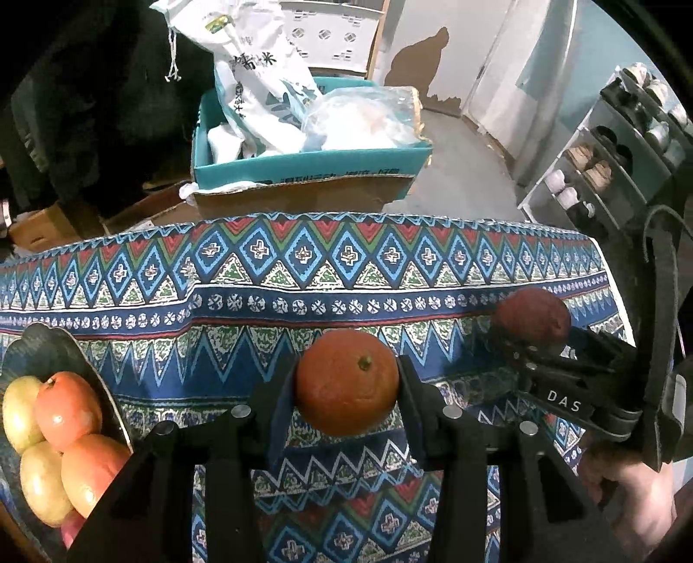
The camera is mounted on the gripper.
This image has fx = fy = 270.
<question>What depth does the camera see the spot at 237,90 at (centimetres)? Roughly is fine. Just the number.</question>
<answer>27</answer>
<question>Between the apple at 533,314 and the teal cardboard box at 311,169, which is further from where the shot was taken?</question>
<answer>teal cardboard box</answer>
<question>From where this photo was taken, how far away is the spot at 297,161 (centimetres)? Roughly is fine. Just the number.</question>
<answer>30</answer>
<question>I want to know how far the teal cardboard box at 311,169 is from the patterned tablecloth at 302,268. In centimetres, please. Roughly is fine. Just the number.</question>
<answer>19</answer>
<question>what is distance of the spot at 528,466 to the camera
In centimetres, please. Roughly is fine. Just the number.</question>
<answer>5</answer>
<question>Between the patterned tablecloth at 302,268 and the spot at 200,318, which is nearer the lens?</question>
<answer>spot at 200,318</answer>
